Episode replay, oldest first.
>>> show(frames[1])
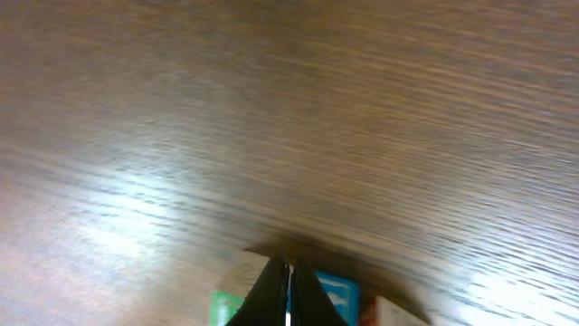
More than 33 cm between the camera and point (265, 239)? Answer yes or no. No.
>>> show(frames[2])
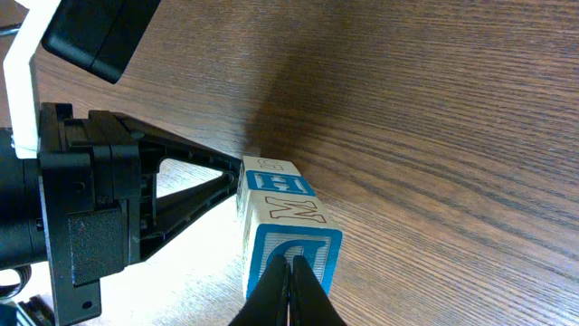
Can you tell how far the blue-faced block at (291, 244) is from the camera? 9.5 cm.
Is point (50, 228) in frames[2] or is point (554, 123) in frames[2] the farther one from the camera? Point (554, 123) in frames[2].
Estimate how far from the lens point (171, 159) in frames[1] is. 14.6 cm.
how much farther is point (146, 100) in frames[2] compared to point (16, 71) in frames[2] 15.7 cm.
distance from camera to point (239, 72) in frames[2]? 19.6 cm.
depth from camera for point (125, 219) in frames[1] 16.6 cm.
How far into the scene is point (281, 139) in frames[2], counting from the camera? 18.5 cm.
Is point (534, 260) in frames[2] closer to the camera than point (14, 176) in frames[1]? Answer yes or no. Yes.
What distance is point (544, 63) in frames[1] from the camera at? 9.5 cm.
